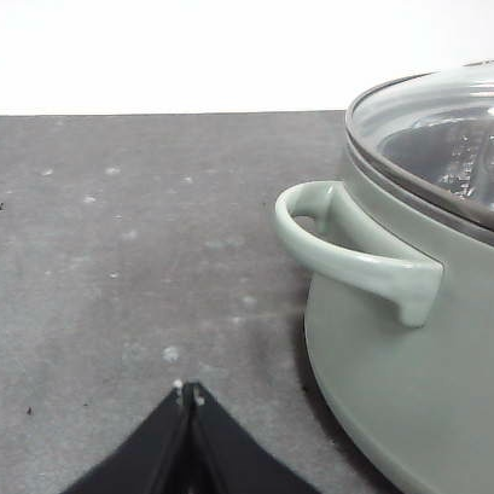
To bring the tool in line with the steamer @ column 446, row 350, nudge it right.
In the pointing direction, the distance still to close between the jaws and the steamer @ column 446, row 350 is 50 mm.
